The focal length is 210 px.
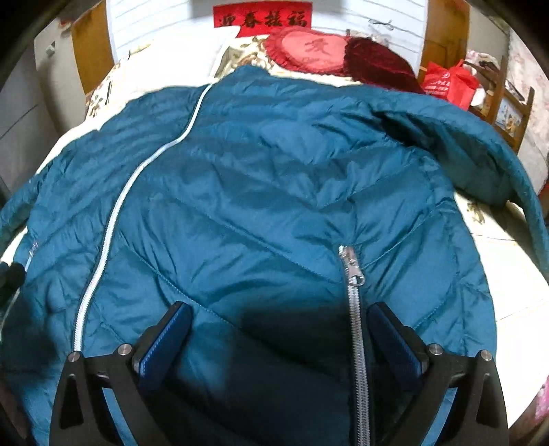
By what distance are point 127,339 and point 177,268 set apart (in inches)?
2.11

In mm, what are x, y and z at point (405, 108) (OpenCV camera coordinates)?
(130, -137, 152)

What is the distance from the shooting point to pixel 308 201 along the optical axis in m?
0.144

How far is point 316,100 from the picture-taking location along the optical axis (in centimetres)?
19.1

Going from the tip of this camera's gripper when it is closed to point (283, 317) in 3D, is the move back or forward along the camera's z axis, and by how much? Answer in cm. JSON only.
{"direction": "back", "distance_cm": 2.7}

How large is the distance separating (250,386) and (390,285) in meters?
0.093

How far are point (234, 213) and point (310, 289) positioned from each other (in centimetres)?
6.5

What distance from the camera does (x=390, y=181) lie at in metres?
0.147

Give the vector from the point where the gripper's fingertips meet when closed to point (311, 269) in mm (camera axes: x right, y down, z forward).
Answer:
(18, -22, -12)

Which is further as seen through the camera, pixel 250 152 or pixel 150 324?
pixel 250 152

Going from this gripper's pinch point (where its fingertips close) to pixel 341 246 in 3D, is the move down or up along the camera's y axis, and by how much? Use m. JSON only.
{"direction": "up", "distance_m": 0.035}

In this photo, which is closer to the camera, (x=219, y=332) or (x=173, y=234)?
(x=219, y=332)

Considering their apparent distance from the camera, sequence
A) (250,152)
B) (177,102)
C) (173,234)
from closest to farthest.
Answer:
(173,234)
(250,152)
(177,102)

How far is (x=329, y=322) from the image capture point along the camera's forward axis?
0.102 meters

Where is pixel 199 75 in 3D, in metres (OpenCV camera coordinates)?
(-0.275, -0.603, 0.542)

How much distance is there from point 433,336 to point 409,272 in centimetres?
4.3

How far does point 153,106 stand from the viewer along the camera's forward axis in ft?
0.862

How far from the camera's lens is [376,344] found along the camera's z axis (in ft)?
0.297

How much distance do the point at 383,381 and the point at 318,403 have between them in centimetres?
3.5

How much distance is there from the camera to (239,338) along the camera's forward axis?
0.317ft

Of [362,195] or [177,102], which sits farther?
[177,102]

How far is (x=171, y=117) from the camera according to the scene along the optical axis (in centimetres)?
24.8

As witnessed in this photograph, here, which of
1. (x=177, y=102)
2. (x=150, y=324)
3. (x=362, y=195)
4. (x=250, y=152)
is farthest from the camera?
(x=177, y=102)

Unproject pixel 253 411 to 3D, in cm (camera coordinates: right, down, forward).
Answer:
(-1.1, 7.9, 7.7)

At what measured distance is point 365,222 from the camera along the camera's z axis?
0.436 ft

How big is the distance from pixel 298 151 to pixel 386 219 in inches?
3.99

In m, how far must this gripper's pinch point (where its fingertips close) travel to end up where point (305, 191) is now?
0.079
